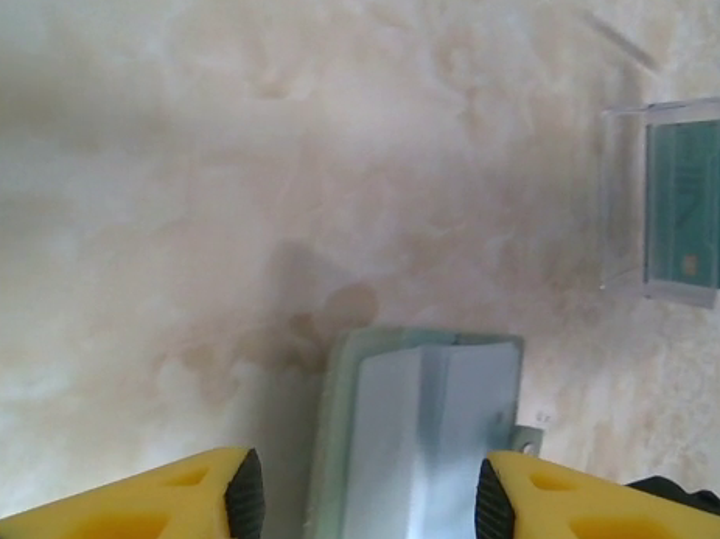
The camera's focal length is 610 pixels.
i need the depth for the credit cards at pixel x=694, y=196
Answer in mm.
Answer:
326 mm
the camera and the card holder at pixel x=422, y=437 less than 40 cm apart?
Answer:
yes
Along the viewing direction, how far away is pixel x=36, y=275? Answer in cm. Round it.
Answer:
13 cm
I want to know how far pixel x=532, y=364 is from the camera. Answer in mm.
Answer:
300 mm
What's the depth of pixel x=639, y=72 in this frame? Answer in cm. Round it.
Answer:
38 cm
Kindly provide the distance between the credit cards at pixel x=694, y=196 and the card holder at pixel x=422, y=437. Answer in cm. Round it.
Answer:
22 cm
